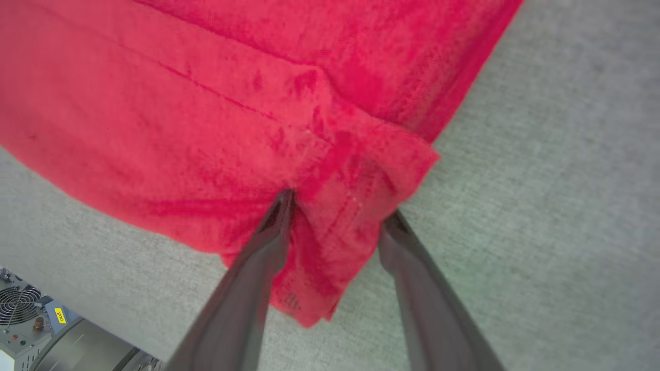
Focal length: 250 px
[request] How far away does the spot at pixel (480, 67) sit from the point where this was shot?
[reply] 7.4 cm
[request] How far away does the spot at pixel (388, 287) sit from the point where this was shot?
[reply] 9.8 cm
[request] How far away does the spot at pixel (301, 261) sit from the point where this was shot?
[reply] 10.0 cm
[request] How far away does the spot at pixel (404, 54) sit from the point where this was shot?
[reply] 7.5 cm
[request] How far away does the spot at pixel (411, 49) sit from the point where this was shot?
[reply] 7.5 cm
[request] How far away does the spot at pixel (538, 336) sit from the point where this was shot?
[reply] 9.4 cm
